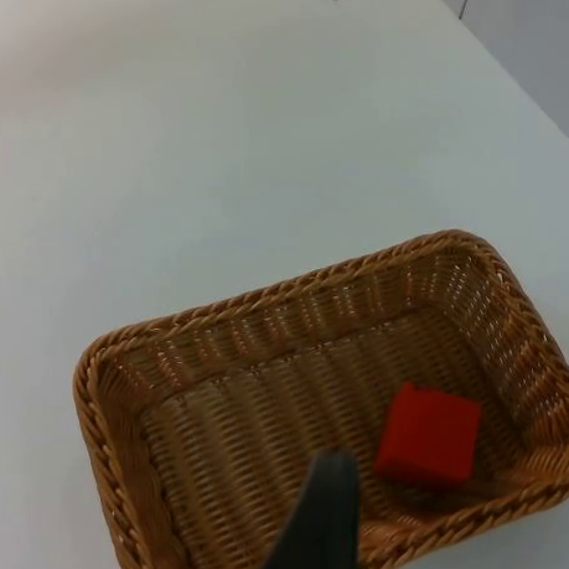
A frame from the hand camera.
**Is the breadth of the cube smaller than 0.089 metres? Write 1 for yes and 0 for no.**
1

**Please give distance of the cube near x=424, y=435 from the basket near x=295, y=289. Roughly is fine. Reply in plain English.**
Around 0.12 metres, point to point.

